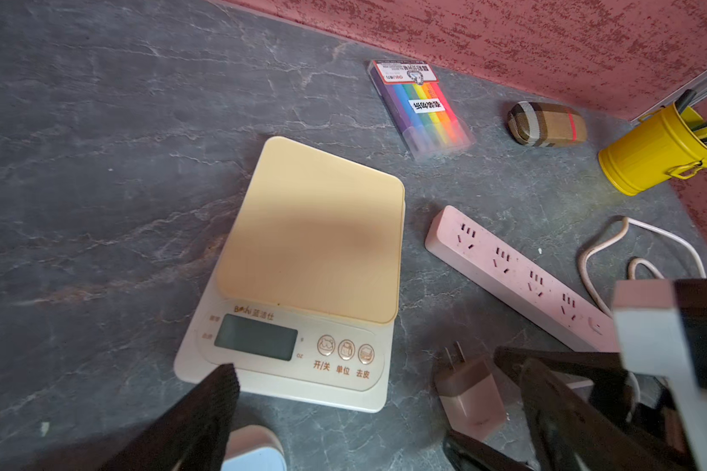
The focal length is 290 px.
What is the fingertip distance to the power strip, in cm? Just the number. 23.0
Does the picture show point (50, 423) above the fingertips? no
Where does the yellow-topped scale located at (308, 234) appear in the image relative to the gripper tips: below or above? above
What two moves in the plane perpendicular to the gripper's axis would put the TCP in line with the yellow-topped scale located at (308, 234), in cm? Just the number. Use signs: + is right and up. (-5.1, -2.1)
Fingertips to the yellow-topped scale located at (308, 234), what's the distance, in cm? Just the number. 13.2
